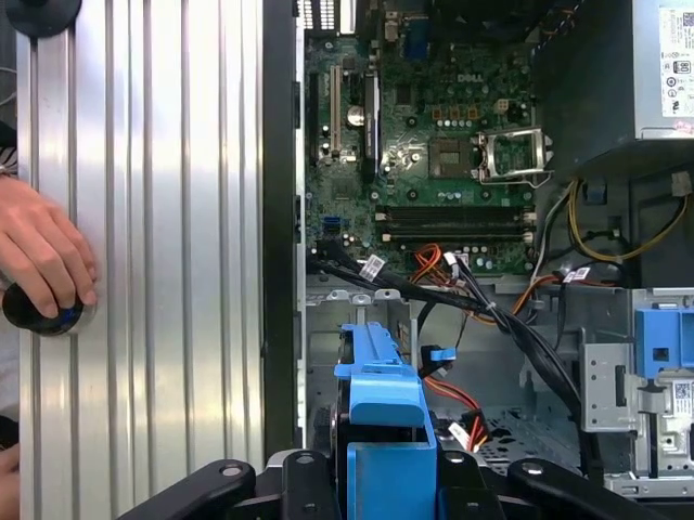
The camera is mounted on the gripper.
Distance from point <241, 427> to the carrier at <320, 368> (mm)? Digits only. 104
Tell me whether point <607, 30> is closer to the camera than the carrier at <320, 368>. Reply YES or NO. YES
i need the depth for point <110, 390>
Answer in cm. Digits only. 44.9
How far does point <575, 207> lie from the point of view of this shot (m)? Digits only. 0.449
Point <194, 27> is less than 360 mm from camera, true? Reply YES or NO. NO
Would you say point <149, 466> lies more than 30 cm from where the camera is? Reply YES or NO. YES
